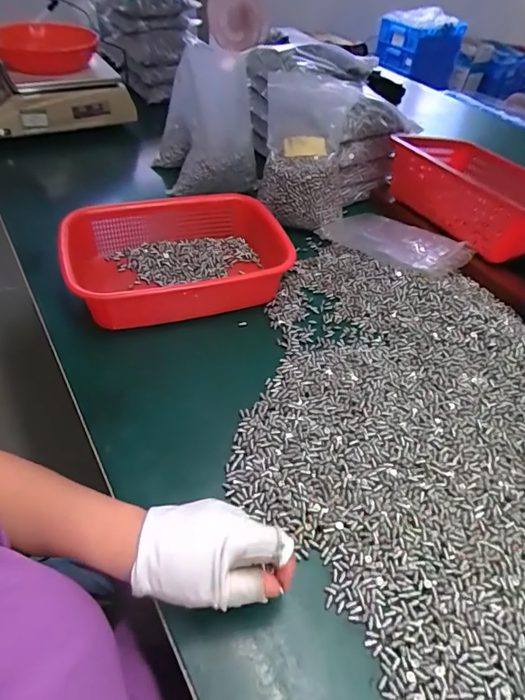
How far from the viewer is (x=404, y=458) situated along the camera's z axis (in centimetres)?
44.1

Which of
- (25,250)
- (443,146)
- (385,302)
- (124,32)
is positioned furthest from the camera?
(124,32)

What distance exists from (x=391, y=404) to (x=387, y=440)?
0.050 metres

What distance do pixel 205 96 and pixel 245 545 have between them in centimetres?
84.8

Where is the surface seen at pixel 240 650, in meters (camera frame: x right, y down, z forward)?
(-0.017, 0.227, 0.335)

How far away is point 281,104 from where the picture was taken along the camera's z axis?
748 millimetres

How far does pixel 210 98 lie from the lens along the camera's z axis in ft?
2.862

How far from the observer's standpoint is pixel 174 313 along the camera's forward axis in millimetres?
548

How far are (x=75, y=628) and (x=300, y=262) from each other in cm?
52.8

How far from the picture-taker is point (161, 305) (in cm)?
52.7

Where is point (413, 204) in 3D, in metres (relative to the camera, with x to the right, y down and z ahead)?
(0.260, -0.250, 0.762)

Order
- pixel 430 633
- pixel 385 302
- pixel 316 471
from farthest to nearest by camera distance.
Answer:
1. pixel 385 302
2. pixel 316 471
3. pixel 430 633

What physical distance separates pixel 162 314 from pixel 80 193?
1.672ft

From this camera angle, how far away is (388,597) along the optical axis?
36.3 cm

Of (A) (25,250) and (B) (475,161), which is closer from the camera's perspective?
(A) (25,250)

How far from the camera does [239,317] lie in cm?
59.0

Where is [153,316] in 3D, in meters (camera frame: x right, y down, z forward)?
(-0.133, -0.041, 0.542)

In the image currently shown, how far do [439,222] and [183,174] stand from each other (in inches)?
17.28

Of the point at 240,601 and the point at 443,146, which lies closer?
the point at 240,601

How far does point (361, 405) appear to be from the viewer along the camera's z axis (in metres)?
0.480

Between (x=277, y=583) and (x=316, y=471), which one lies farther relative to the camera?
(x=316, y=471)

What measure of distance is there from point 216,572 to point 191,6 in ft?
4.028

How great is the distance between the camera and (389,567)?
377mm
